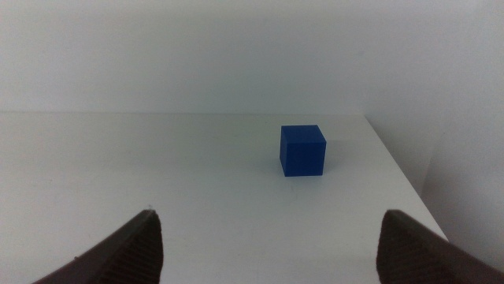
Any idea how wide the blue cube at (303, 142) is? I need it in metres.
My estimate is 0.057 m.

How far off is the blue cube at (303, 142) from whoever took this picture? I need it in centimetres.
It's roughly 44.8 cm from the lens.

